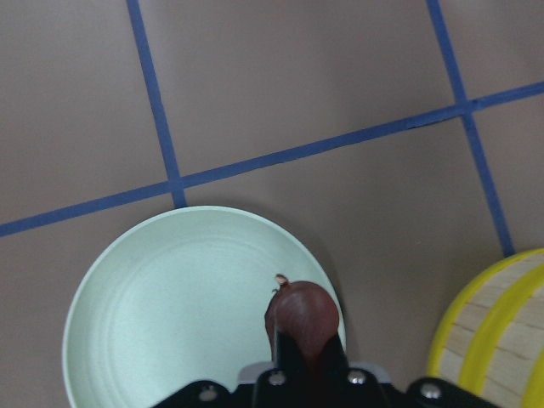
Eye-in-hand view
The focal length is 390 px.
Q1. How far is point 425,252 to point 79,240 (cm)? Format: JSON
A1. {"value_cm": 27.4}

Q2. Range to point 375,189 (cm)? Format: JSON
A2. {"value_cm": 31.7}

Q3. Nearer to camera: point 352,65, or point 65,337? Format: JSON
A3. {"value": "point 65,337"}

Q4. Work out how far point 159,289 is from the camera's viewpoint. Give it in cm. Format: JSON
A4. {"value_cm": 30.3}

